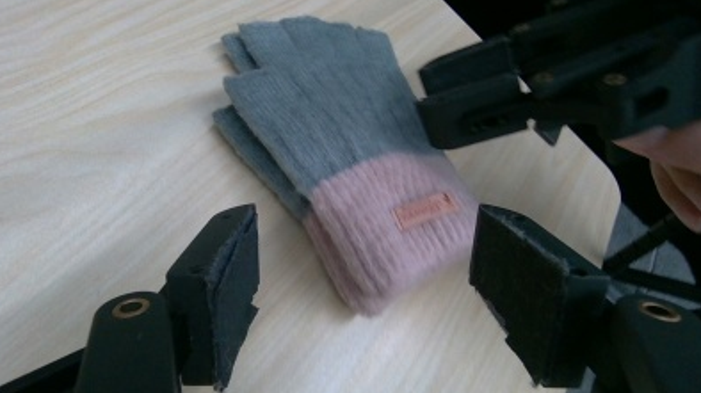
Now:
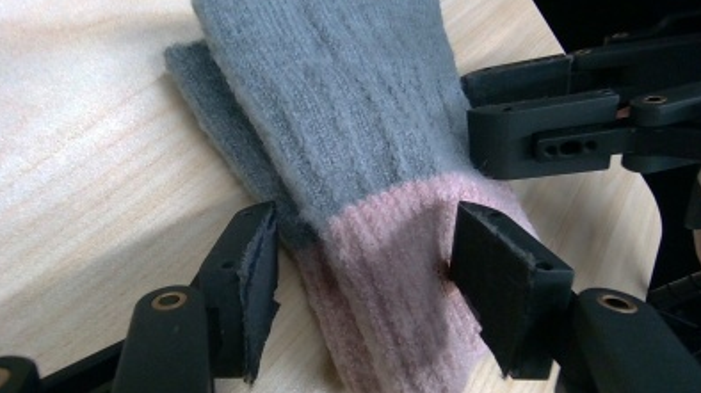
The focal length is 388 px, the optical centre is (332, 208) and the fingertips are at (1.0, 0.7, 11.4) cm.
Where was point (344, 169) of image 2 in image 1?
[320, 161]
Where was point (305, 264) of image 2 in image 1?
[308, 225]
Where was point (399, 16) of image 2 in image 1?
[357, 66]
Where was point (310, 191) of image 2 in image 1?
[301, 176]
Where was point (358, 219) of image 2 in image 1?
[329, 187]
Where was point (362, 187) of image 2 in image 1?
[333, 169]
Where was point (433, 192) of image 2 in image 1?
[382, 164]
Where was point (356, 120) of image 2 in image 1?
[325, 132]
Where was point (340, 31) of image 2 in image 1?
[314, 84]
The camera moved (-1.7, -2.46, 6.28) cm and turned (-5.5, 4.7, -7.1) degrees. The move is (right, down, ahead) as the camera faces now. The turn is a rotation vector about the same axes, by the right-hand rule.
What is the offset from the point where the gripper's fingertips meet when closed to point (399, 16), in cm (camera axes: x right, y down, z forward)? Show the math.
In image 1: (357, 66)
Lens distortion: small
Without the rotation = (357, 66) rotated by (5.5, -4.7, 7.1) degrees = (346, 25)
Shift in x = 346 − 399 = -53 px
Pixels from centre = 346 − 332 = 14 px
Depth = (focal length × move right − pixels from centre × move ahead) / shift = (388 × (-1.7) − 14 × 6.28) / (-53) = (-659.6 − 87.92) / (-53) = -747.52 / (-53) = 14.1 cm
Right of the camera = (x − centre x) × depth / focal length = (399 − 332) × 14.1 / 388 = 2.4 cm
Down from the camera = (y − centre y) × depth / focal length = (16 − 208) × 14.1 / 388 = -7.0 cm
Offset = (right, down, depth) − fingertips = (2.4, -7.0, 14.1) − (1.0, 0.7, 11.4) = (1.4, -7.7, 2.7) cm
Would closing now pinch that exact spot? no
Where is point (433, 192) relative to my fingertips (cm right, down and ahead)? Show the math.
In image 1: (382, 164)
Lens distortion: small
Without the rotation = (382, 164) rotated by (5.5, -4.7, 7.1) degrees = (358, 131)
Shift in x = 358 − 433 = -75 px
Pixels from centre = 358 − 332 = 26 px
Depth = (focal length × move right − pixels from centre × move ahead) / shift = (388 × (-1.7) − 26 × 6.28) / (-75) = (-659.6 − 163.28) / (-75) = -822.88 / (-75) = 11.0 cm
Right of the camera = (x − centre x) × depth / focal length = (433 − 332) × 11.0 / 388 = 2.9 cm
Down from the camera = (y − centre y) × depth / focal length = (192 − 208) × 11.0 / 388 = -0.5 cm
Offset = (right, down, depth) − fingertips = (2.9, -0.5, 11.0) − (1.0, 0.7, 11.4) = (1.9, -1.2, -0.4) cm
Would closing now pinch that exact spot? maybe
